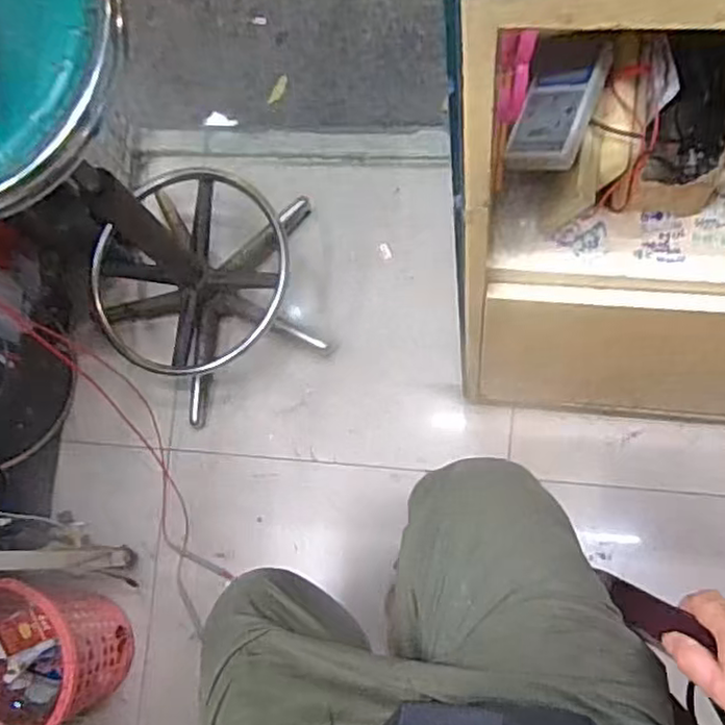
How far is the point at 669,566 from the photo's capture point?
3.605ft

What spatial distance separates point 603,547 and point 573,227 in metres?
0.644

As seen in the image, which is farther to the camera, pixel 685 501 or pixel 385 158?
pixel 385 158

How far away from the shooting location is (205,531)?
1193 millimetres

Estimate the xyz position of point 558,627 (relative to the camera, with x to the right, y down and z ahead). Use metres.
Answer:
(0.158, 0.213, 0.501)

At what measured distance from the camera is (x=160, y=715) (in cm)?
114.7

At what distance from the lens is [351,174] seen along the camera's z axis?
138.5 centimetres

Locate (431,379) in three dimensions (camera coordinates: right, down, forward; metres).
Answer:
(0.126, 0.044, 1.217)

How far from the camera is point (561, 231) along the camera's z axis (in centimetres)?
68.5

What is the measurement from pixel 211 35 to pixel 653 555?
1421 millimetres

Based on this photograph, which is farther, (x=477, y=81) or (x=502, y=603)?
(x=502, y=603)

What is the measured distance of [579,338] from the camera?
1.121m

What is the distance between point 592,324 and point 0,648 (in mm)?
1118

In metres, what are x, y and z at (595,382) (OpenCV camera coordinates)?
(0.397, 0.046, 1.148)

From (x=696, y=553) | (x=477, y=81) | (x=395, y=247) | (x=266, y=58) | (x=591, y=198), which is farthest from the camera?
(x=266, y=58)

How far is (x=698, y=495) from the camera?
114.1cm

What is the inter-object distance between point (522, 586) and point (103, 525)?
36.75 inches

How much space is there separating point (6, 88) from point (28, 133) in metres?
0.043

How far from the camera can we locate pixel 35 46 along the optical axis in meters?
0.678

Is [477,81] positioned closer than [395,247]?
Yes

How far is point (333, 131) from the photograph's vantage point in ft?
4.839

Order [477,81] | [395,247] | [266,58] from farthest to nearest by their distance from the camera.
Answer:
[266,58]
[395,247]
[477,81]

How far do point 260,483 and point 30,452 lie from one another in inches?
15.46
